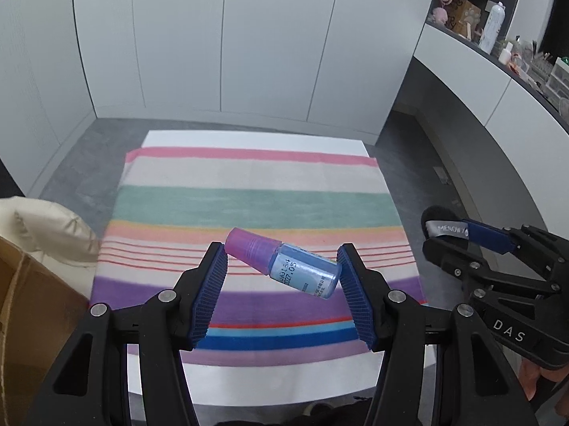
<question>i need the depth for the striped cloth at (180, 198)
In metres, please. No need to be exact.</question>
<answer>0.42 m</answer>
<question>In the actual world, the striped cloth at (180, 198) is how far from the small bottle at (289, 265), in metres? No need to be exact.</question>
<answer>0.36 m</answer>
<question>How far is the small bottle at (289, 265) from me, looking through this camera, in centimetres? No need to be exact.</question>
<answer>10 cm</answer>
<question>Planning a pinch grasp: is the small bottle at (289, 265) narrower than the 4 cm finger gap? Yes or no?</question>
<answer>yes</answer>
